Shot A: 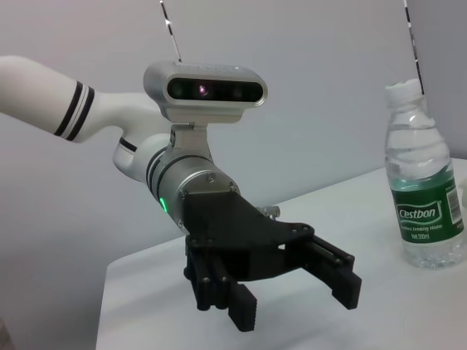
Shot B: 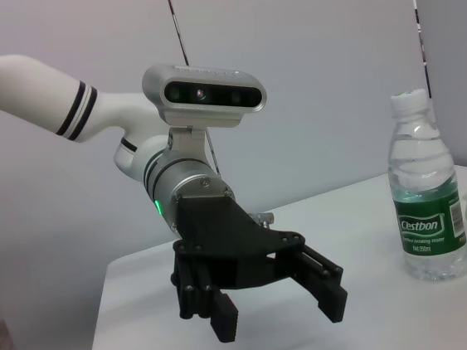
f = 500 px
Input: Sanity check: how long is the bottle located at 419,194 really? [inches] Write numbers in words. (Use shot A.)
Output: Seven inches
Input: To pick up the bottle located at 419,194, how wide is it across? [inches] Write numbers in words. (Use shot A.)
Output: Two inches
